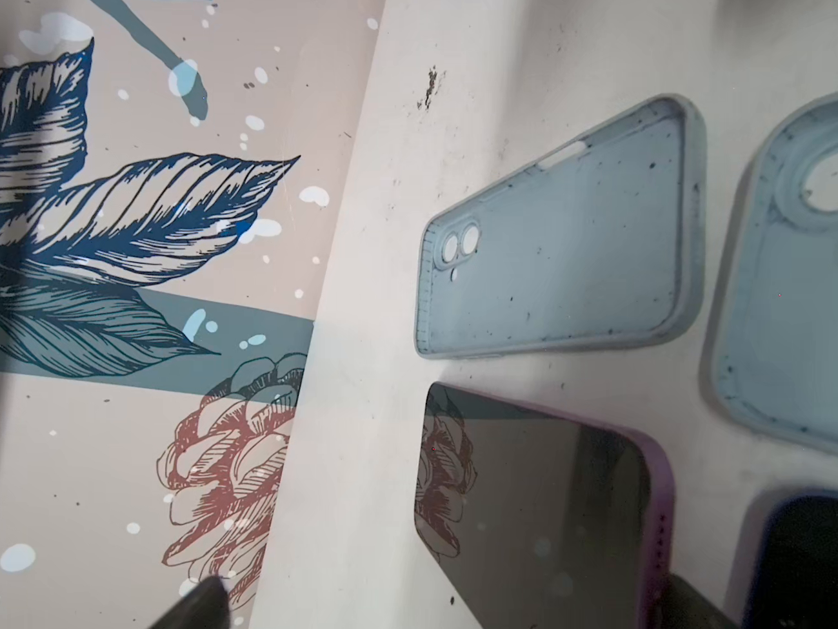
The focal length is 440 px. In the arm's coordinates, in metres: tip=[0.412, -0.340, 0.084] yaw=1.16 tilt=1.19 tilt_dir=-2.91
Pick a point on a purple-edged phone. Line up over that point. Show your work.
Purple-edged phone: pixel (546, 538)
Going straight down, the gripper lands at: (606, 577)
Offset right in the image: about -0.025 m
Offset up in the image: about 0.009 m
Image right, in the arm's axes = (cos(yaw), sin(yaw)) = (cos(1.16), sin(1.16)) = (0.399, 0.917)
Image up, in the arm's axes = (-sin(yaw), cos(yaw)) = (-0.917, 0.399)
Move = offset right * image right + offset up * image up = -0.025 * (0.399, 0.917) + 0.009 * (-0.917, 0.399) = (-0.018, -0.019) m
Target = tip + move = (0.412, -0.340) + (-0.018, -0.019) = (0.394, -0.359) m
Distance to move = sqrt((-0.018)^2 + (-0.019)^2) = 0.026 m
Already lined up (within 0.02 m)? 0.026 >= 0.02, so no
